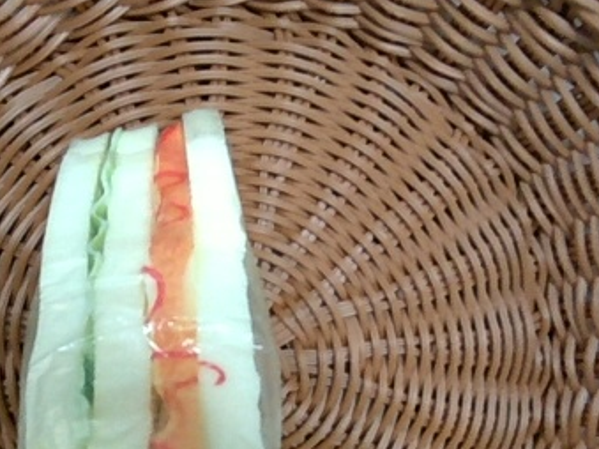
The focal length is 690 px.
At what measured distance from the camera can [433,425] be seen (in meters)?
0.22

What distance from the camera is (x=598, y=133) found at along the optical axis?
8.20 inches

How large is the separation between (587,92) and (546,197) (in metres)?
0.04

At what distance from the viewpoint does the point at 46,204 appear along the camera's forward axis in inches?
8.31

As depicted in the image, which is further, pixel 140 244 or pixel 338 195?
pixel 338 195

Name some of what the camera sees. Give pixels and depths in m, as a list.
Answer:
- sandwich (147,432): 0.129 m

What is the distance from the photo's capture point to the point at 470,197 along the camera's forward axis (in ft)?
0.75

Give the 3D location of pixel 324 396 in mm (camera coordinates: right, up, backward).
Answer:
(8, -57, -223)

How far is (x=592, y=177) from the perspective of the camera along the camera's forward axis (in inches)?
8.47

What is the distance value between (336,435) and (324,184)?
0.08m

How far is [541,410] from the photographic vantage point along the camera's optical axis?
0.775 ft

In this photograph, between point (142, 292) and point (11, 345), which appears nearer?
point (142, 292)

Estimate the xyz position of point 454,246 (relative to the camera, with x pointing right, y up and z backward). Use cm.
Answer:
(4.9, -0.8, -22.6)

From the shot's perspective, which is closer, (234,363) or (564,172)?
(234,363)

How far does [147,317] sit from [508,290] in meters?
0.13

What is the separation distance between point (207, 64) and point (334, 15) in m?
0.04

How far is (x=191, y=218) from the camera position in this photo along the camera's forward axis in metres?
0.17

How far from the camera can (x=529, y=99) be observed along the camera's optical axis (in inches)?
8.53
